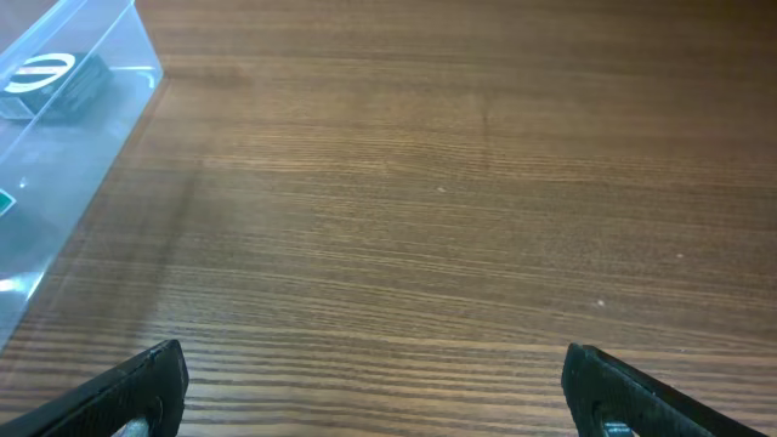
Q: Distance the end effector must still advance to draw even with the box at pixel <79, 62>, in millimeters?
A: 197
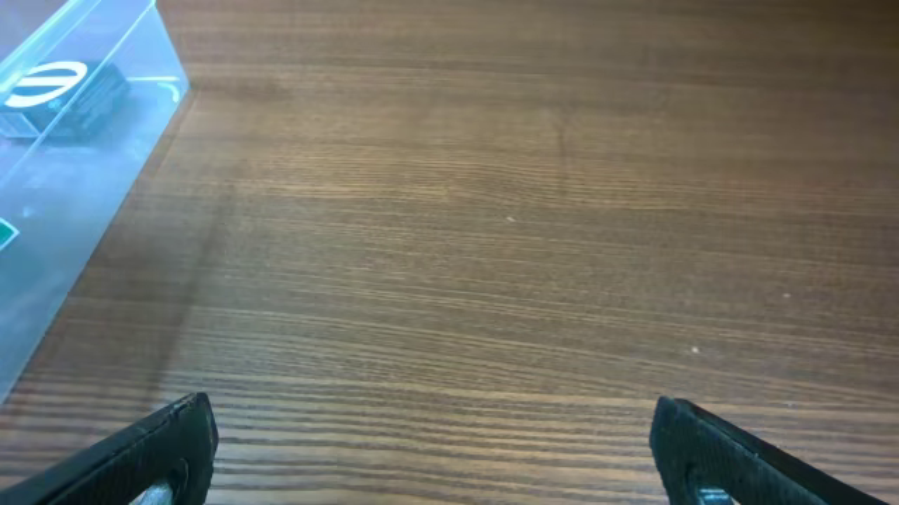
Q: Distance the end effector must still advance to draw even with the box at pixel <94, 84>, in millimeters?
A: 198
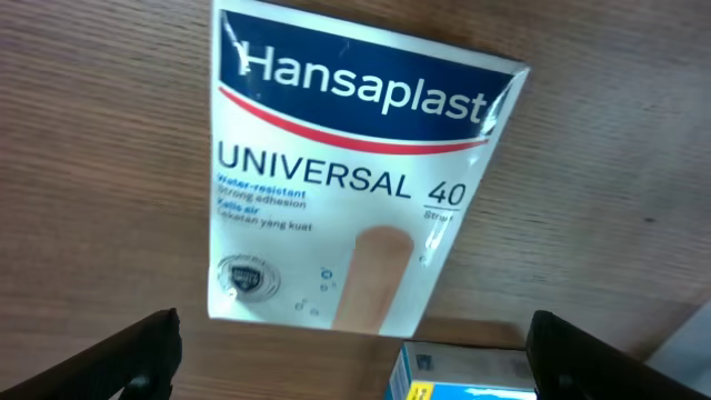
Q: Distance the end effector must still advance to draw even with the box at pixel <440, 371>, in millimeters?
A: 61
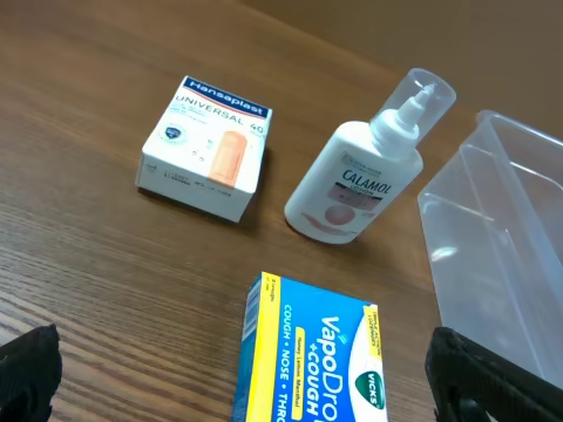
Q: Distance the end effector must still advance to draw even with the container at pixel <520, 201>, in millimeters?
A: 156
